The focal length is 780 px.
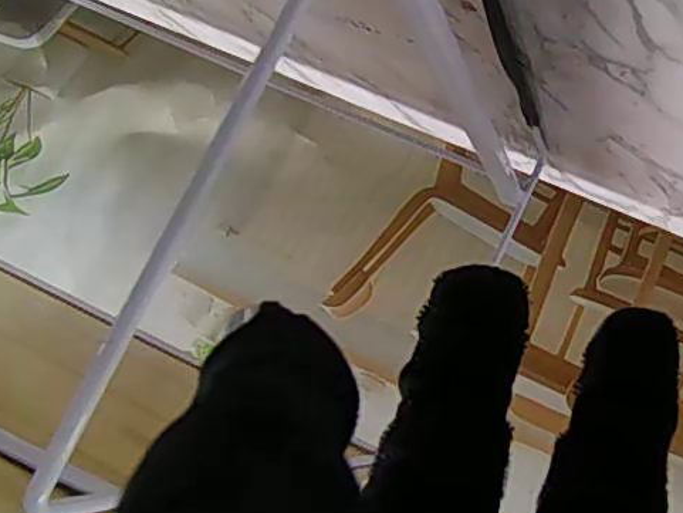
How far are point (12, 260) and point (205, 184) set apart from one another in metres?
0.727

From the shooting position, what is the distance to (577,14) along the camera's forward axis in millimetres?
239

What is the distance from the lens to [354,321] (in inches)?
29.90

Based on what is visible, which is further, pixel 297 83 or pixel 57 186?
pixel 57 186

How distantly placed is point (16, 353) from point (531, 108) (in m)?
0.219

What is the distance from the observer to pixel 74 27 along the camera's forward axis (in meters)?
0.912

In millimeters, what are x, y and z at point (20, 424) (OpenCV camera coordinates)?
(-80, 44, 228)

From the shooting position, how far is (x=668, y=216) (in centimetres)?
39.5

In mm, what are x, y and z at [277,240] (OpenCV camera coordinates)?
(-55, -14, 798)

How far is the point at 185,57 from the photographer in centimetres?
85.6

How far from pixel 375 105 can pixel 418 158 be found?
0.306 metres

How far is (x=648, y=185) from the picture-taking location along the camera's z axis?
360mm

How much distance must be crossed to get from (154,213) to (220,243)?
0.234 feet

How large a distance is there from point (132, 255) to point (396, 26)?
52.9 cm

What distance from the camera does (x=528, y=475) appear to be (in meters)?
0.651

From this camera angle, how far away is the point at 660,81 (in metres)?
0.250

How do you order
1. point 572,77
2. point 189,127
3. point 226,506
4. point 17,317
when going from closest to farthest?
point 226,506
point 572,77
point 17,317
point 189,127

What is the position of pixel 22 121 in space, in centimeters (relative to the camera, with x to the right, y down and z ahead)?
(-30.5, -13.3, 88.6)

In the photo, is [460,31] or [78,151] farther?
[78,151]

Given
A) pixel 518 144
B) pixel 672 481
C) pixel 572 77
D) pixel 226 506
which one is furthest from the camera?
pixel 672 481

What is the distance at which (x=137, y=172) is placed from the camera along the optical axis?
84.3 cm

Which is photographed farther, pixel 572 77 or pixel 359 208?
pixel 359 208

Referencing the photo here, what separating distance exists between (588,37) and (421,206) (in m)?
0.527
